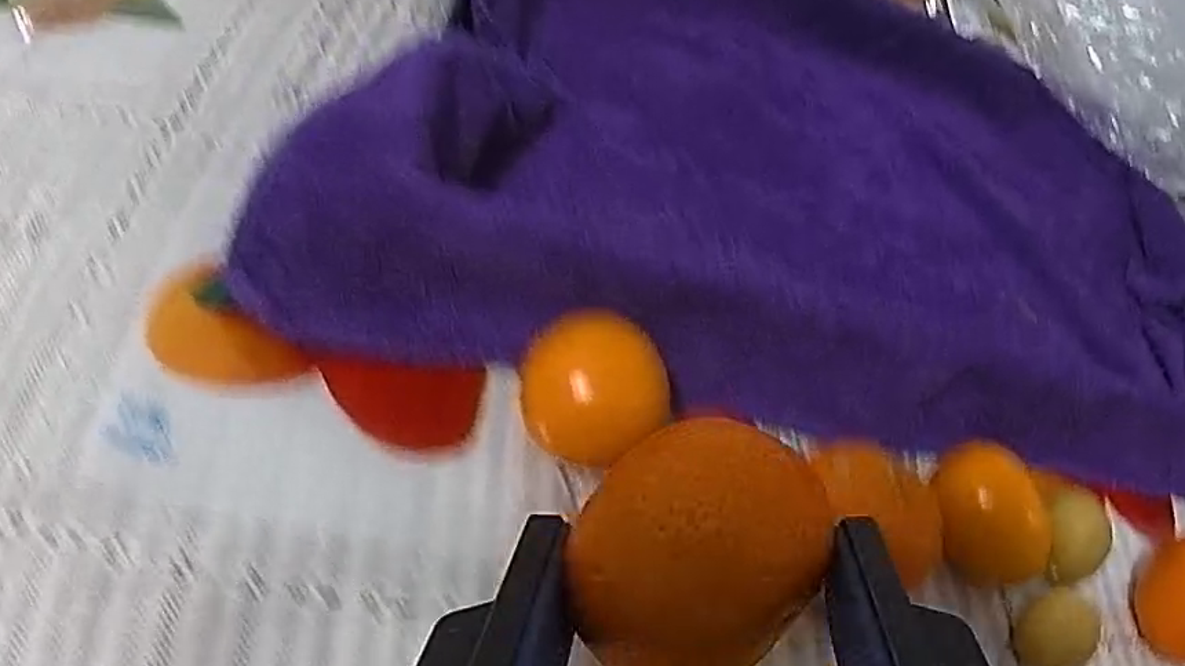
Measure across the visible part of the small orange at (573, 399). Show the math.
Real size ≈ 3.4 cm
Opposite edges: (529, 432), (651, 342)
Apparent size = √((651 − 529)² + (432 − 342)²) = 152 px
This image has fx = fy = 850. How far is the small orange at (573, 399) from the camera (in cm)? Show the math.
Distance from the camera = focal length × real size ÷ apparent size = 850 × 3.4 ÷ 152 = 19.0 cm
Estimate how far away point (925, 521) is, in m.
0.189
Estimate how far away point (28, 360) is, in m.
0.146
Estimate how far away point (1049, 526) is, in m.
0.214
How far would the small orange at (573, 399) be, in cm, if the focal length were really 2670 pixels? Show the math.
Distance from the camera = focal length × real size ÷ apparent size = 2670 × 3.4 ÷ 152 = 59.7 cm
